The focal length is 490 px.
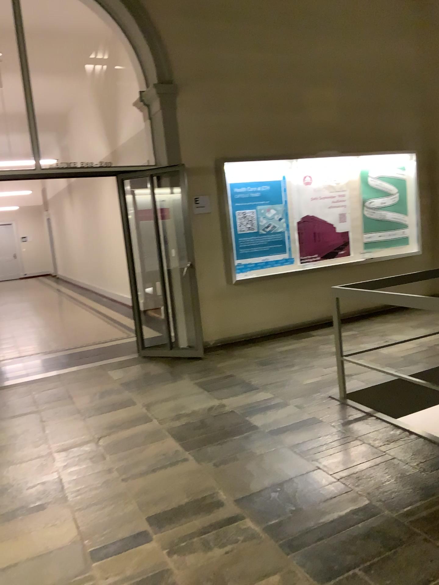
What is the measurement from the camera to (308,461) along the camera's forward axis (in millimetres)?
2898

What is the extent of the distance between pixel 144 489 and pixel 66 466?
651 mm

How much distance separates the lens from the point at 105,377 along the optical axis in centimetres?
487

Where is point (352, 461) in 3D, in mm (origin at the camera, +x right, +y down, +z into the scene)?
(784, 1030, 2854)

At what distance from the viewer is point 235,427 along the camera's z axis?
3.49 m

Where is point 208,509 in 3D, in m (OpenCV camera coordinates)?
(-0.05, 1.16, 2.51)

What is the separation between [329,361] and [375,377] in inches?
23.8

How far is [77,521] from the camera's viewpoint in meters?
2.52

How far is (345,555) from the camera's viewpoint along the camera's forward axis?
2.09 metres

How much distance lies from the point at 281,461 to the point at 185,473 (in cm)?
58

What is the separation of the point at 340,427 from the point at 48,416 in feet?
7.67

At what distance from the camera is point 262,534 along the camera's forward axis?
2.27 m

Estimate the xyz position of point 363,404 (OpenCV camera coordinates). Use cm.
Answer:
(110, 90, 368)

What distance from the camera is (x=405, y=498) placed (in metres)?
2.45

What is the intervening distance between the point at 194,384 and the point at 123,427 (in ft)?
3.27

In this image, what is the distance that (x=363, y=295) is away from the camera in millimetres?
3639

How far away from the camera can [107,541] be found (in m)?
2.33
